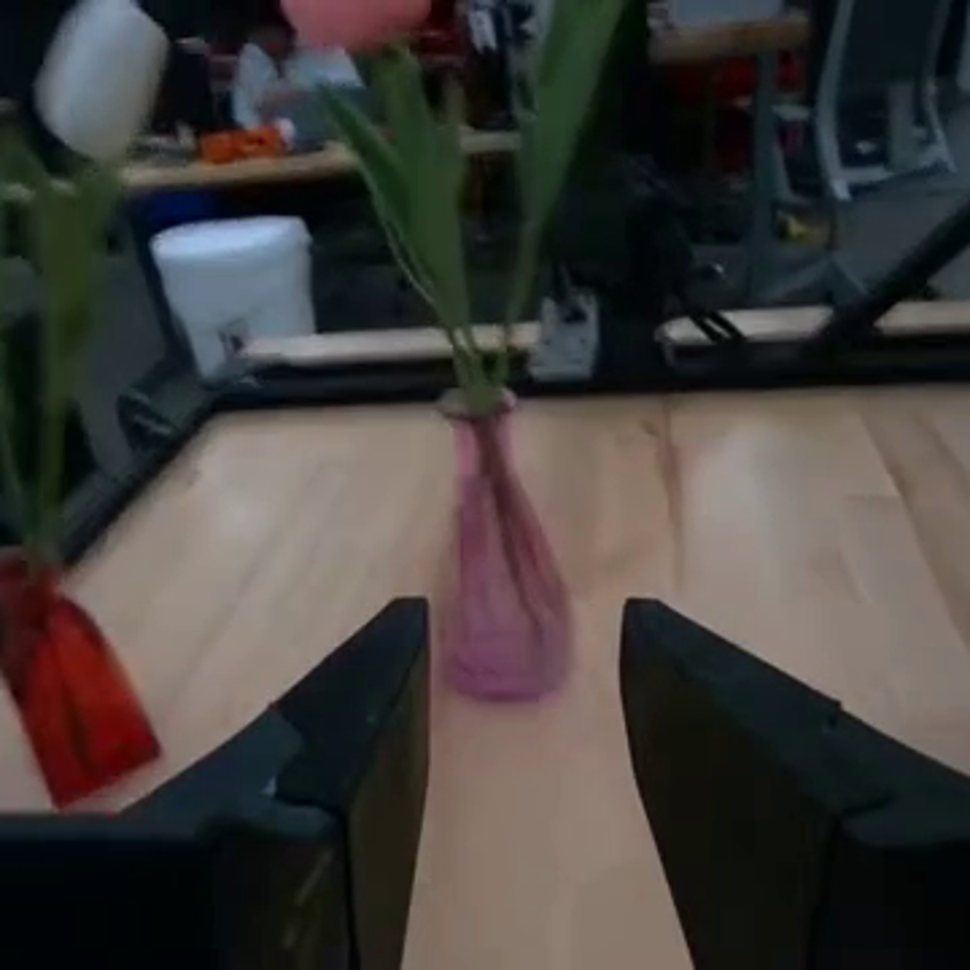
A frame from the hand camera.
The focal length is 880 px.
How far must the end effector move forward until its tips are level with the pink vase located at (505, 577)? Tell me briefly. The axial distance from the jaws to the pink vase located at (505, 577) is 27 centimetres.
